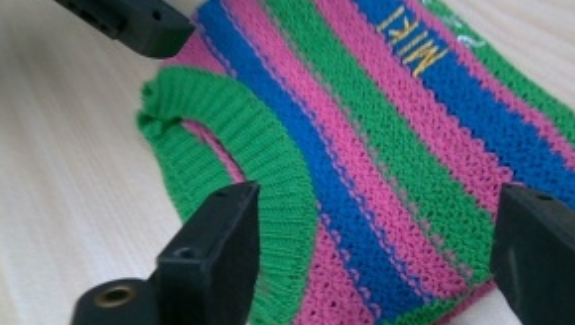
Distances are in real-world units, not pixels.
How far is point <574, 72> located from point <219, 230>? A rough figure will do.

roughly 15 cm

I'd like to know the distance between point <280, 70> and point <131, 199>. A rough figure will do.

roughly 8 cm

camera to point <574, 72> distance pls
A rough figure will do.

roughly 16 cm

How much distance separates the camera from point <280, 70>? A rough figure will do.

roughly 17 cm

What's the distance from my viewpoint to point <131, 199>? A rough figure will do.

roughly 18 cm

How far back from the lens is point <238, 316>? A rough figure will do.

roughly 8 cm

